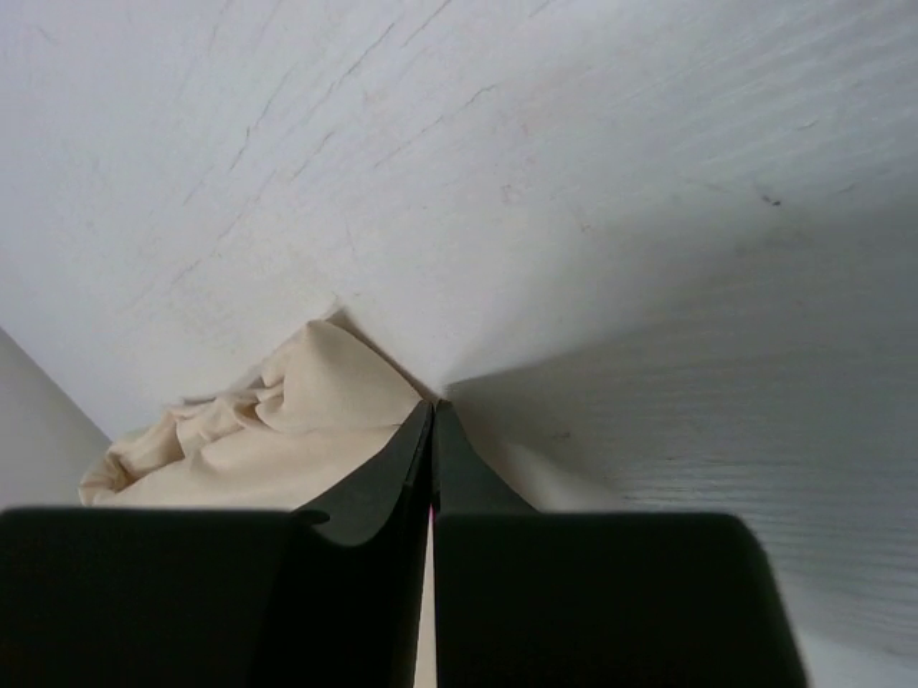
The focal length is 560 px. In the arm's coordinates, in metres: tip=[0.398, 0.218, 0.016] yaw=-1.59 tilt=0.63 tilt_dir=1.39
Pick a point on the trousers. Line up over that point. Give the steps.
Trousers: pixel (273, 430)
Spot straight below the gripper: (436, 413)
Error right in the image ≈ -0.065 m
Error up in the image ≈ -0.045 m
Image right, in the arm's axes = (cos(yaw), sin(yaw)) = (cos(-1.59), sin(-1.59)) = (-0.019, -1.000)
Image up, in the arm's axes = (-sin(yaw), cos(yaw)) = (1.000, -0.019)
Move = error right · image right + error up · image up = -0.065 · (-0.019, -1.000) + (-0.045) · (1.000, -0.019) = (-0.044, 0.066) m
New position = tip + move = (0.398, 0.218) + (-0.044, 0.066) = (0.354, 0.284) m
Distance to move = √((-0.044)² + 0.066²) = 0.079 m
Lined up to begin with (within 0.02 m)? 0.079 ≥ 0.02, so no
